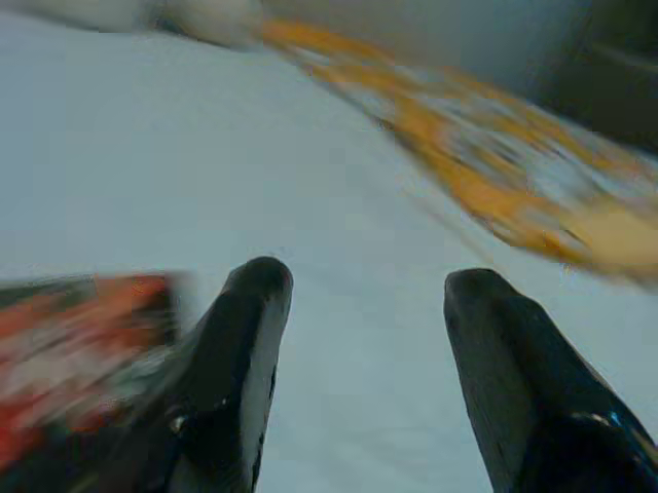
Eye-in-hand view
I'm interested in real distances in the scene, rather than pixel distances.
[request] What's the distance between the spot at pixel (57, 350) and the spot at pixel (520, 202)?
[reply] 53.6 cm
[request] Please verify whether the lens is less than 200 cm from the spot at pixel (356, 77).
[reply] Yes
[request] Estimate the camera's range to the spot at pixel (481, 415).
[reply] 8.1 cm
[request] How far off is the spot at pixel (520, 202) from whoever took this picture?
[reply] 55.9 cm
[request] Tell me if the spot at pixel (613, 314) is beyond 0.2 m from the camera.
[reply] Yes
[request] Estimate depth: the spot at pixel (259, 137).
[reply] 56.4 cm
